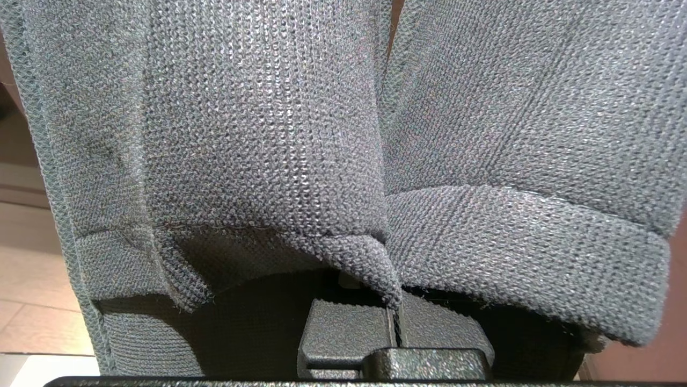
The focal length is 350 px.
Kindly provide the distance between the point at (75, 348) and the point at (46, 328). [cm] Leave out the unit.

8.6

Find the distance between the point at (21, 152) and the camera. [cm] Leave out the unit.

95.6

I'd like the distance from the camera to the point at (46, 328). [cm] Leave out the unit.

70.2

